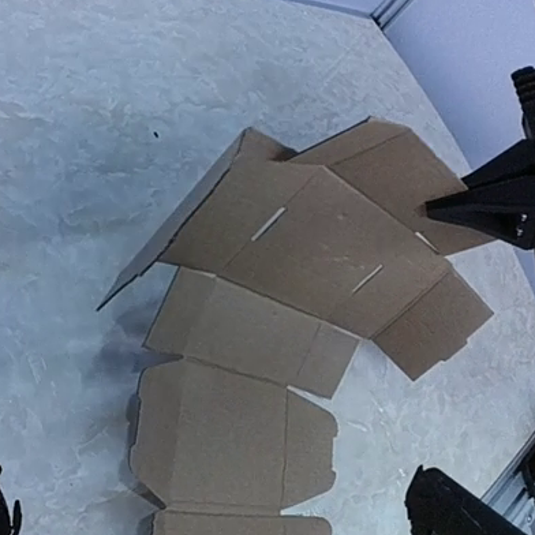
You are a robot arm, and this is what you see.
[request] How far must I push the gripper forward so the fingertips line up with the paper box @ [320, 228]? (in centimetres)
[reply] 20.8 cm
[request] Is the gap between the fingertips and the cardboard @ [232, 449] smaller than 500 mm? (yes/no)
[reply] yes
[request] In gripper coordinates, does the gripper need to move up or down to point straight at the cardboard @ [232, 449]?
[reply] down
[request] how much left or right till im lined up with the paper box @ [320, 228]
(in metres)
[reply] right by 0.072 m
